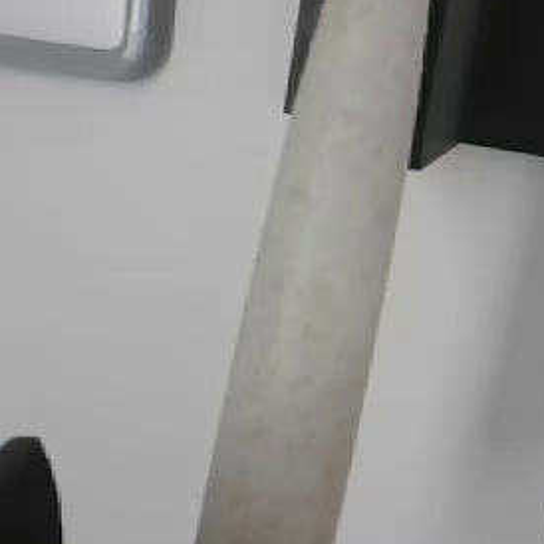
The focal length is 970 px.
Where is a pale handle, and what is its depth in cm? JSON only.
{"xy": [304, 304], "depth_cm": 12.5}
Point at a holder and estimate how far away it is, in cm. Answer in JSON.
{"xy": [523, 6], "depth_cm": 24.0}
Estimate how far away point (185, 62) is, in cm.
26.6
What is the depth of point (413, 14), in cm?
12.5
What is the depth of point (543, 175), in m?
0.251
